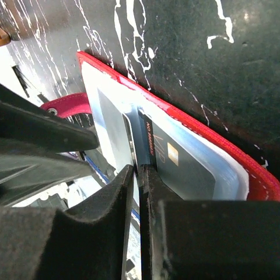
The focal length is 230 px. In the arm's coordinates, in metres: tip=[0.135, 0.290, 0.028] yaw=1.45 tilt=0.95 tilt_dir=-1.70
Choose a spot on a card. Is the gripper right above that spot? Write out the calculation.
Card: at (167, 158)
Going straight down, the gripper lands at: (136, 167)
Offset right in the image ≈ 0.020 m
Offset up in the image ≈ 0.028 m
Image right, in the arm's axes = (cos(yaw), sin(yaw)) = (cos(1.45), sin(1.45)) = (0.121, 0.993)
Image up, in the arm's axes = (-sin(yaw), cos(yaw)) = (-0.993, 0.121)
Move = offset right × image right + offset up × image up = 0.020 × (0.121, 0.993) + 0.028 × (-0.993, 0.121) = (-0.025, 0.023) m
Target = tip + move = (0.135, 0.290) + (-0.025, 0.023) = (0.110, 0.313) m
Distance to move = √((-0.025)² + 0.023²) = 0.034 m
Lined up (within 0.02 m)? 0.034 ≥ 0.02, so no
